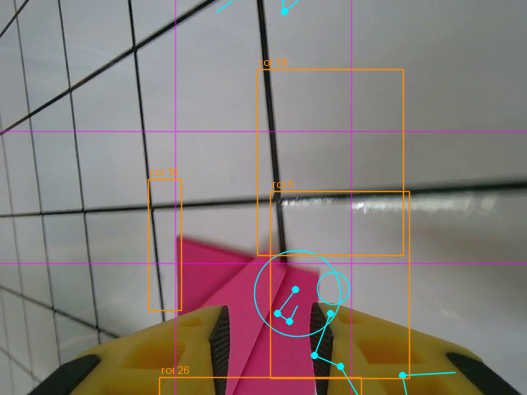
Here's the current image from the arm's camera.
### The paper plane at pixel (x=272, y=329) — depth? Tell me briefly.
It's about 15.3 centimeters away.

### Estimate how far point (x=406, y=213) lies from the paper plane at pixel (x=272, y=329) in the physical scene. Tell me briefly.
Somewhere around 8.4 centimeters.

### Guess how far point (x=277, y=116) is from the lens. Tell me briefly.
The camera is 14.1 centimeters from point (x=277, y=116).

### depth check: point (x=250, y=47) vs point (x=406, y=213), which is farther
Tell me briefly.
Point (x=250, y=47), I'd say.

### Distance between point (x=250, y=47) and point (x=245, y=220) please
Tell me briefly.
Straight line: 7.9 centimeters.

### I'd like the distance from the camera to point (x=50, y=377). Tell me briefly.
Roughly 5.9 centimeters from the viewpoint.

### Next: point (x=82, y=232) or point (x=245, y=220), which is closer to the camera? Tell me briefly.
Point (x=245, y=220) is closest.

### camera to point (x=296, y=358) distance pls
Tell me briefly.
14.6 centimeters from the camera.

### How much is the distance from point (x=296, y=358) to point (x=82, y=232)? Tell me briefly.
About 21.7 centimeters.

